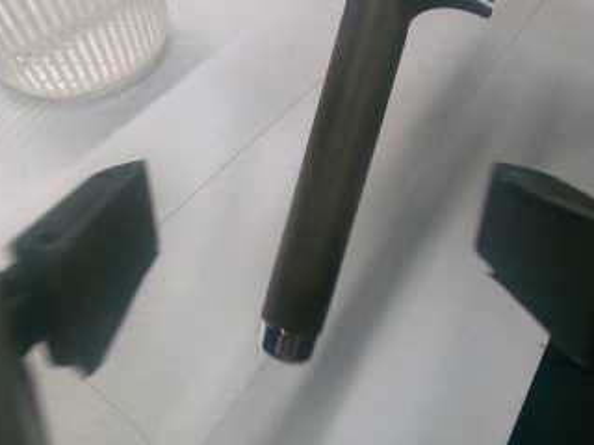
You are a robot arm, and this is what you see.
Estimate the camera's range to the basket located at 58,41. Reply in plain English. -> The basket located at 58,41 lies at roughly 219 mm from the camera.
Estimate the camera's range to the spot at 414,419. Reply in plain English. -> The spot at 414,419 lies at roughly 186 mm from the camera.
Estimate the camera's range to the spot at 108,377. Reply in plain English. -> The spot at 108,377 lies at roughly 182 mm from the camera.
